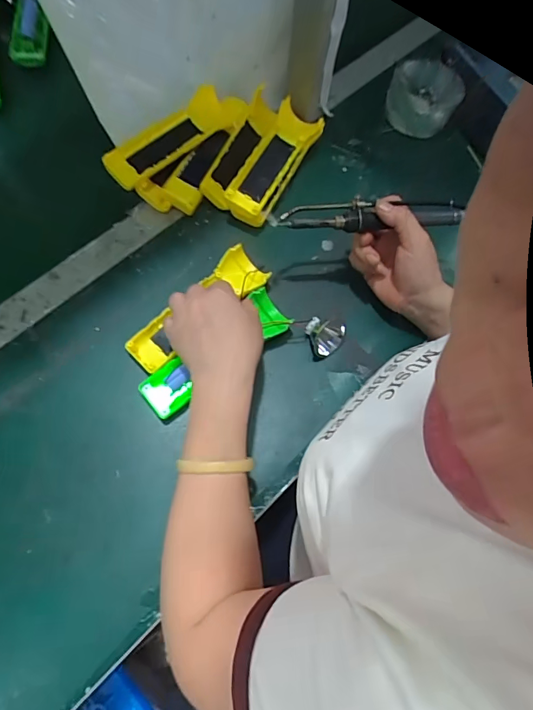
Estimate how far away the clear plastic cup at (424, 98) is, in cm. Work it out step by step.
Edge pixels: (424, 58), (424, 139)
Actual size parallel to the image plane: about 10.2 cm
Apparent size = 139 - 58 = 81 px
Focal length: about 430 px
Distance from the camera = focal length * actual size / apparent size = 430 * 10.2 / 81 = 54.1 cm
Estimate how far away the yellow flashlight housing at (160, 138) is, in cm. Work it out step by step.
Edge pixels: (111, 177), (219, 101)
Actual size parallel to the image plane: about 14.3 cm
Apparent size = sqrt((219 - 111)^2 + (177 - 101)^2) = 132 px
Distance from the camera = focal length * actual size / apparent size = 430 * 14.3 / 132 = 46.6 cm
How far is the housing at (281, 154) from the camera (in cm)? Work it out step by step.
Edge pixels: (320, 118), (252, 226)
Actual size parallel to the image plane: about 15.0 cm
Apparent size = sqrt((320 - 252)^2 + (226 - 118)^2) = 128 px
Distance from the camera = focal length * actual size / apparent size = 430 * 15.0 / 128 = 50.4 cm
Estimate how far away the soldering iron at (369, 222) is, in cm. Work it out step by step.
Edge pixels: (270, 216), (463, 216)
Actual size parallel to the image plane: about 18.8 cm
Apparent size = 463 - 270 = 193 px
Distance from the camera = focal length * actual size / apparent size = 430 * 18.8 / 193 = 41.9 cm
